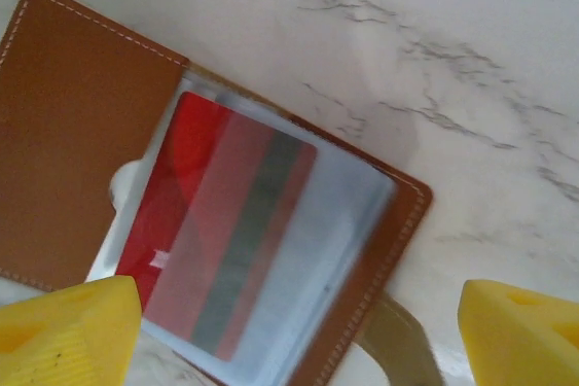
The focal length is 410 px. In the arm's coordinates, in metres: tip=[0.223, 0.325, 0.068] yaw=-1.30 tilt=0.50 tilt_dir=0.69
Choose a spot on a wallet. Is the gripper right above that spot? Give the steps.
Wallet: pixel (76, 93)
Spot straight below the gripper: (330, 252)
Error right in the image ≈ -0.087 m
Error up in the image ≈ 0.054 m
Image right, in the arm's axes = (cos(yaw), sin(yaw)) = (cos(-1.30), sin(-1.30)) = (0.267, -0.964)
Image up, in the arm's axes = (-sin(yaw), cos(yaw)) = (0.964, 0.267)
Move = error right × image right + error up × image up = -0.087 × (0.267, -0.964) + 0.054 × (0.964, 0.267) = (0.029, 0.098) m
Target = tip + move = (0.223, 0.325) + (0.029, 0.098) = (0.252, 0.423) m
Distance to move = √(0.029² + 0.098²) = 0.102 m
Lined up (within 0.02 m)? 0.102 ≥ 0.02, so no
